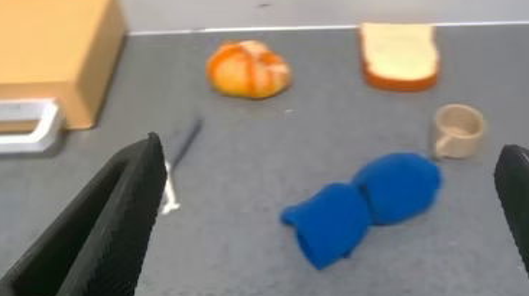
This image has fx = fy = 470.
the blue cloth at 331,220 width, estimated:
7 centimetres.
